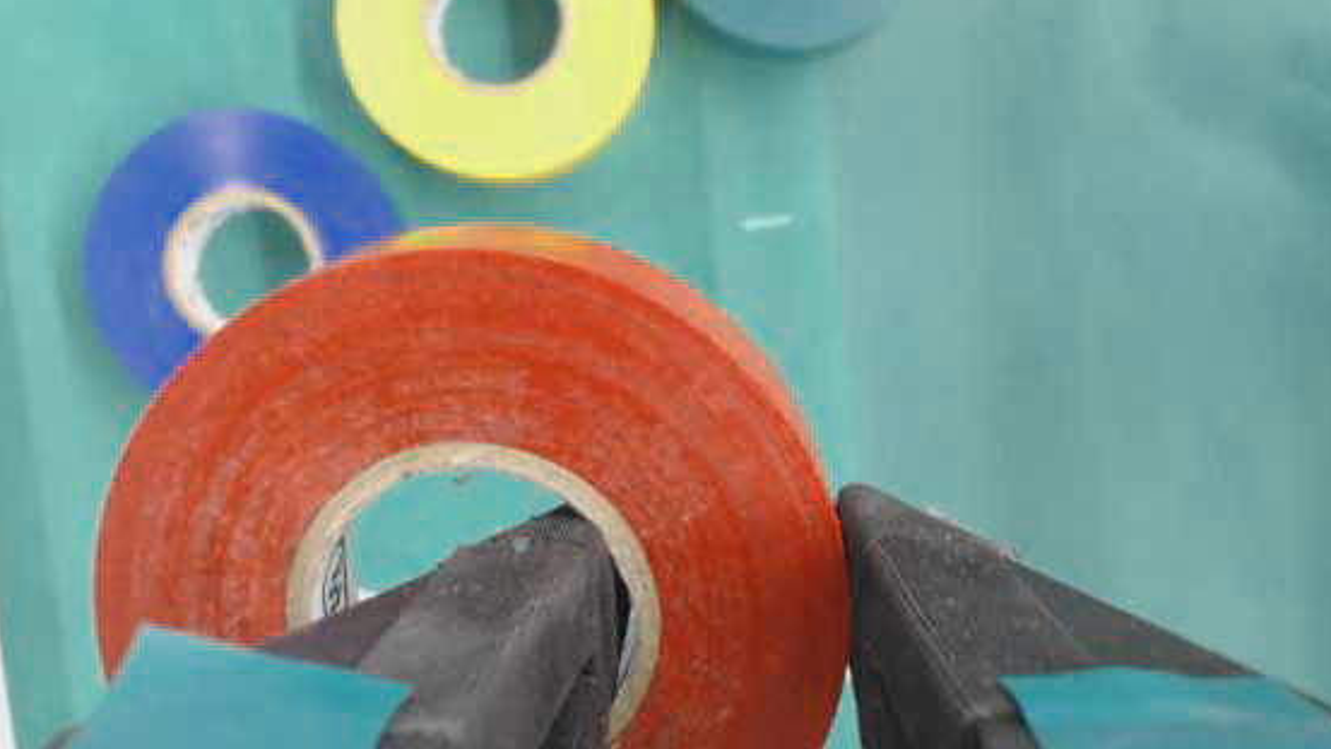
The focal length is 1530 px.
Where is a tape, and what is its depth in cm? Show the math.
Location: (537, 126)
Edges: (340, 43), (651, 43)
Size in the image = 651 - 340 = 311 px
Actual size ≈ 7.5 cm
Depth = focal length * actual size / size in the image = 1530 * 7.5 / 311 = 36.9 cm
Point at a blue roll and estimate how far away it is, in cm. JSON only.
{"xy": [783, 6], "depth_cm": 37.7}
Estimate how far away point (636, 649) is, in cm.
14.9
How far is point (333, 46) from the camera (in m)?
0.389
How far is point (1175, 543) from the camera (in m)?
0.418
